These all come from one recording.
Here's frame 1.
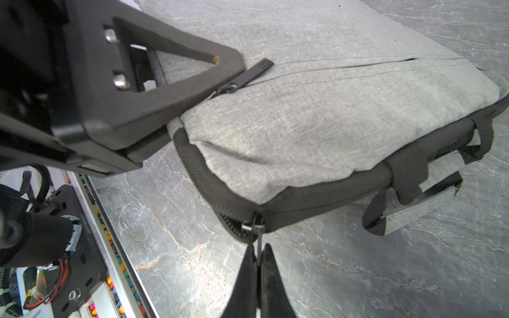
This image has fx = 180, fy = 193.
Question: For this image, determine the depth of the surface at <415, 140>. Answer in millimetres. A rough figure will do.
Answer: 125 millimetres.

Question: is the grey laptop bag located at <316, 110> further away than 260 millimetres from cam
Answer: No.

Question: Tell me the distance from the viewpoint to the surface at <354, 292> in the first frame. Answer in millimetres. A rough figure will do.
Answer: 188 millimetres.

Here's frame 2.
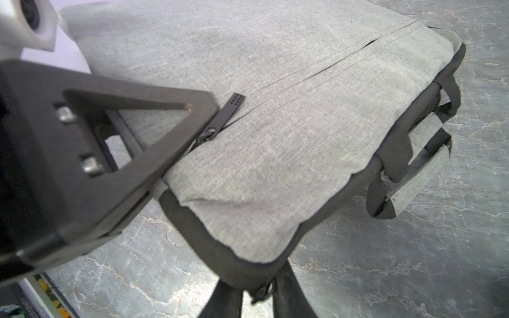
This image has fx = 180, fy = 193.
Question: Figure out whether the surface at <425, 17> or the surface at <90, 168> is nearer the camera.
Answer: The surface at <90, 168>.

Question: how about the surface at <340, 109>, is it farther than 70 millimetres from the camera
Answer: Yes.

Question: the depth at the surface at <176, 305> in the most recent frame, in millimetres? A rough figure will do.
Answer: 204 millimetres.

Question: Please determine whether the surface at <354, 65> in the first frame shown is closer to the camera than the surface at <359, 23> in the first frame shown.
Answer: Yes.

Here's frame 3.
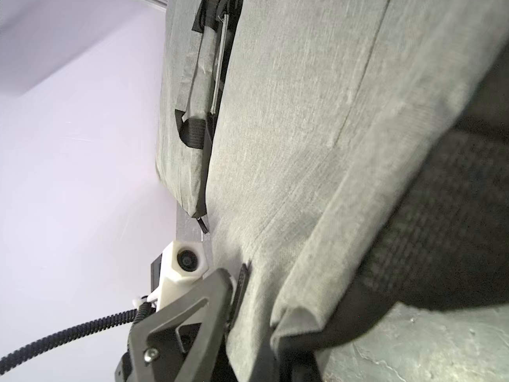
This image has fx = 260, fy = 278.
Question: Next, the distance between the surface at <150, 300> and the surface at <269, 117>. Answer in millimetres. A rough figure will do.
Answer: 146 millimetres.

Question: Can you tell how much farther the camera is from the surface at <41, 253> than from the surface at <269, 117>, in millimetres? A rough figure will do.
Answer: 407 millimetres.

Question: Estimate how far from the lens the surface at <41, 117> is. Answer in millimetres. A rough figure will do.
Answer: 558 millimetres.

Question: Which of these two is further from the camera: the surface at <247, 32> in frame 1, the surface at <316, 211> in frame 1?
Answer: The surface at <247, 32> in frame 1.

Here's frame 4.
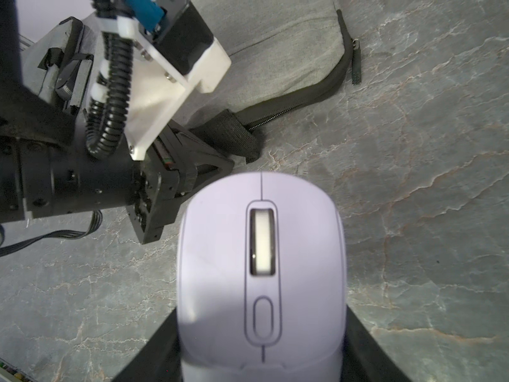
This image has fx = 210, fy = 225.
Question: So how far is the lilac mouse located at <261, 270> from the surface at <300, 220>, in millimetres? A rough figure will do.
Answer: 19 millimetres.

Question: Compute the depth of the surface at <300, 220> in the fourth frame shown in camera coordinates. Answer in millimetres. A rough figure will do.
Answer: 70 millimetres.

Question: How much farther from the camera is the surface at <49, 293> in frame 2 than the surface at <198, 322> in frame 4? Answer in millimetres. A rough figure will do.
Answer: 174 millimetres.

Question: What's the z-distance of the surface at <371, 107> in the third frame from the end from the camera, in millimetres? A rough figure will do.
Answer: 128 millimetres.

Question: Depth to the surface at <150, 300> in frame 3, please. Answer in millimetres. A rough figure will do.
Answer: 196 millimetres.

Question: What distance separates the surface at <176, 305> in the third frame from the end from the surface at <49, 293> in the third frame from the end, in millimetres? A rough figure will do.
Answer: 189 millimetres.

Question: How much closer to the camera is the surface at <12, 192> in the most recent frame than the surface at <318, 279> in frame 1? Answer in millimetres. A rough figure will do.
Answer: 97 millimetres.

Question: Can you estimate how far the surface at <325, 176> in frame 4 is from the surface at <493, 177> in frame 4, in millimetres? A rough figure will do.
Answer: 111 millimetres.

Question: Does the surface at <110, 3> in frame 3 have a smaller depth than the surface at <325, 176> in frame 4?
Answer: No.

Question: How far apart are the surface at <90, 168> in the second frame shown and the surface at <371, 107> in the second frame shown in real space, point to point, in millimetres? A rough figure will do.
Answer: 161 millimetres.

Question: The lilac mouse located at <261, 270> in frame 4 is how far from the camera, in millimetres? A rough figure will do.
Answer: 65 millimetres.

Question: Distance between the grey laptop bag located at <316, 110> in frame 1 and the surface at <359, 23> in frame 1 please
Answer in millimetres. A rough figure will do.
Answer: 161 millimetres.

